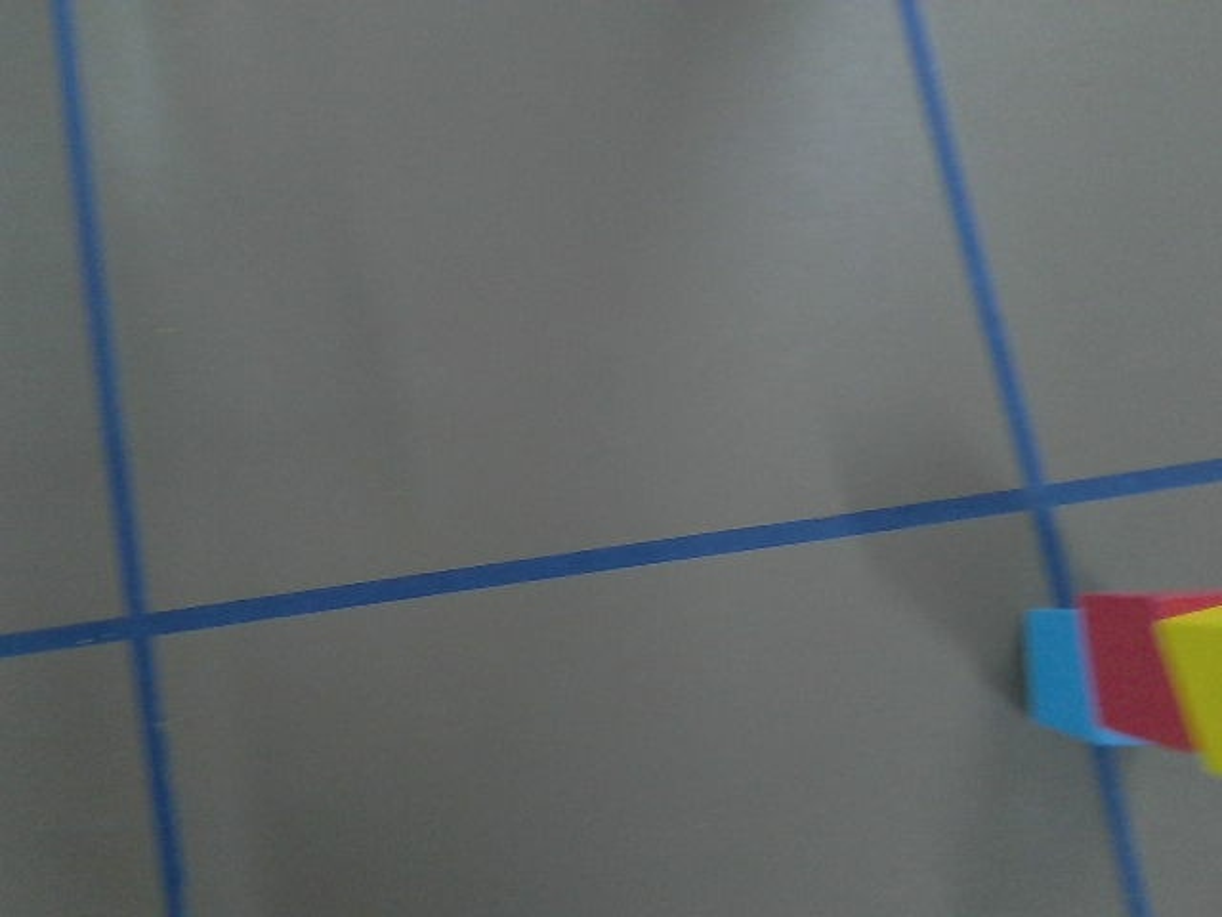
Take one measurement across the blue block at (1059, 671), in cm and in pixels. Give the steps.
Real size ≈ 6.0 cm
Edge pixels: (1029, 611), (1094, 743)
Size in pixels = √((1094 - 1029)² + (743 - 611)²) = 147 px
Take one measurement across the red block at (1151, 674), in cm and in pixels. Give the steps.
Real size ≈ 4.9 cm
Edge pixels: (1151, 595), (1151, 740)
Size in pixels = 740 - 595 = 145 px
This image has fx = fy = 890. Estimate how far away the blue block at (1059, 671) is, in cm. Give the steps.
Distance = focal length · real size / size in pixels = 890 · 6.0 / 147 = 36.3 cm
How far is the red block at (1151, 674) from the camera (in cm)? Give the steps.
Distance = focal length · real size / size in pixels = 890 · 4.9 / 145 = 30.1 cm
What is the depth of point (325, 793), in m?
0.380
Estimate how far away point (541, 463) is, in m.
0.394
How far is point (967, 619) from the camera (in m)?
0.385
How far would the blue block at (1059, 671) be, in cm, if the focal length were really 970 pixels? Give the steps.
Distance = focal length · real size / size in pixels = 970 · 6.0 / 147 = 39.6 cm
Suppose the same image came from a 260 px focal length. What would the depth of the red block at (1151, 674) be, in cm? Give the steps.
Distance = focal length · real size / size in pixels = 260 · 4.9 / 145 = 8.8 cm
